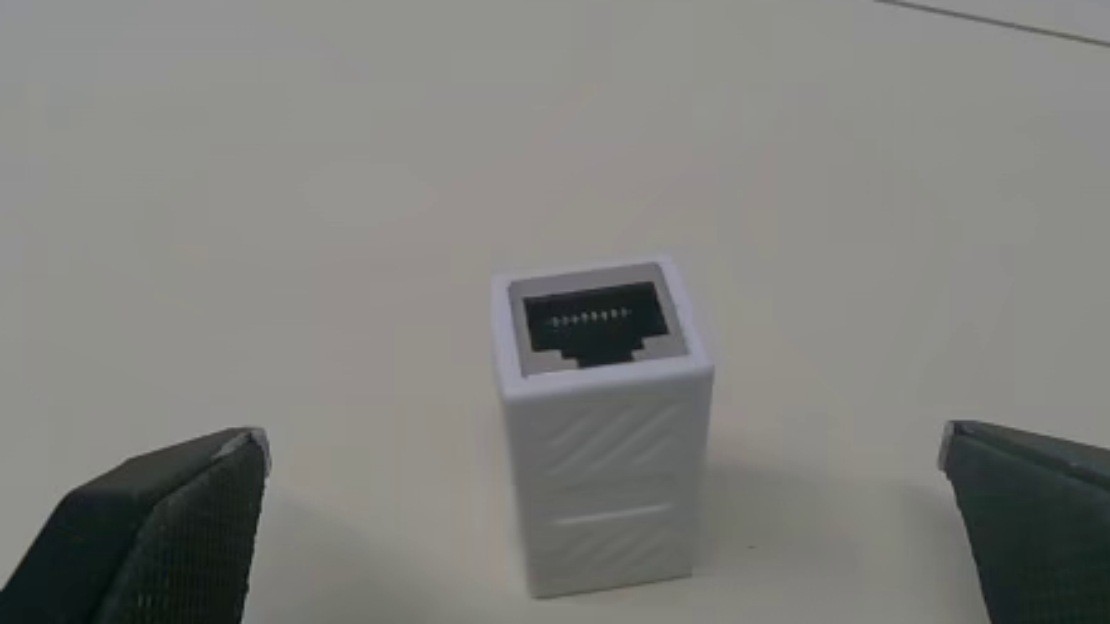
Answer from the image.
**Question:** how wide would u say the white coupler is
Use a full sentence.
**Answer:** To fit around the white coupler, the fingers should spread 0.020 m.

